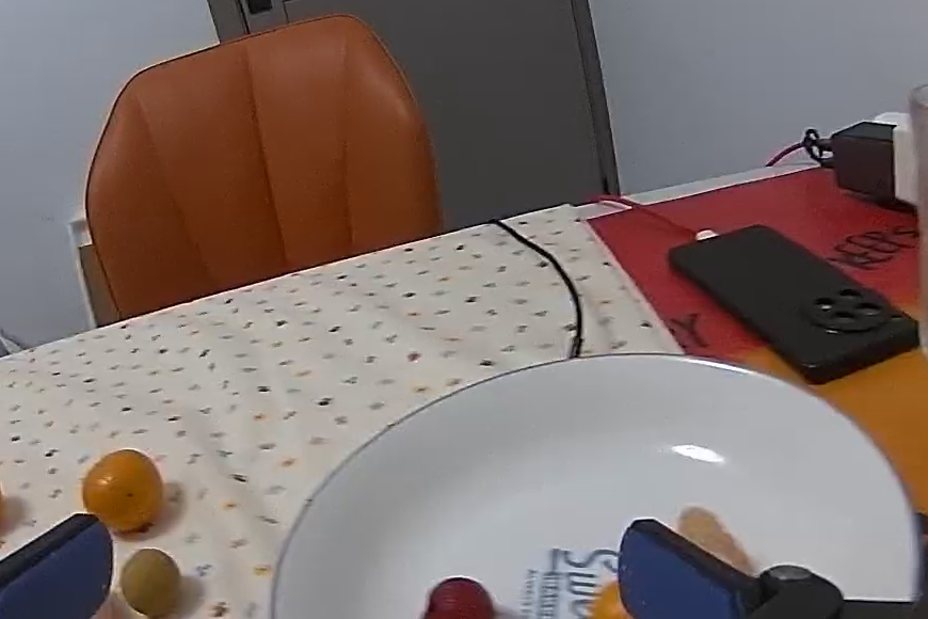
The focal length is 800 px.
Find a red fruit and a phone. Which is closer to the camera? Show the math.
Red fruit: pixel (460, 608), depth ≈ 24.0 cm
Phone: pixel (828, 324), depth ≈ 34.8 cm
Compare the depths: 24.0 < 34.8
Closer: red fruit
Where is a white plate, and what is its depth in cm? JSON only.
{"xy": [520, 478], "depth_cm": 31.1}
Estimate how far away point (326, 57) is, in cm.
101.4
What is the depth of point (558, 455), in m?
0.313
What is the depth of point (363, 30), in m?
1.002
